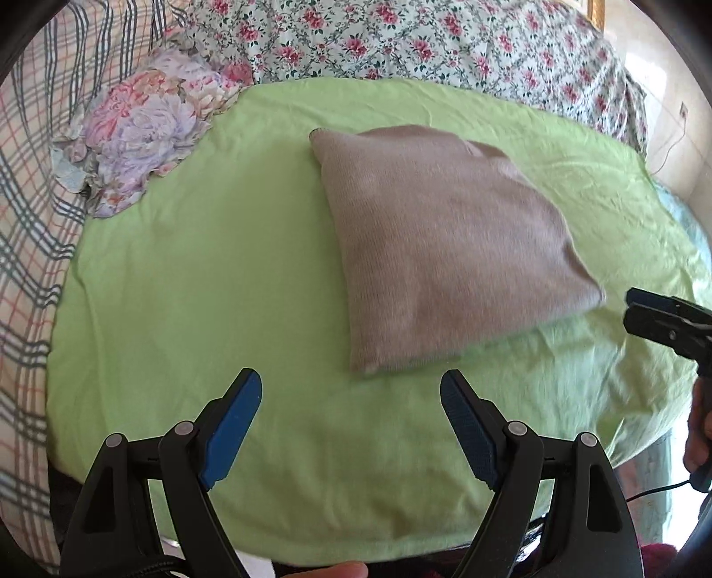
Tell me the distance from the viewpoint to the green sheet at pixel x=200, y=266. -> 23.8 centimetres
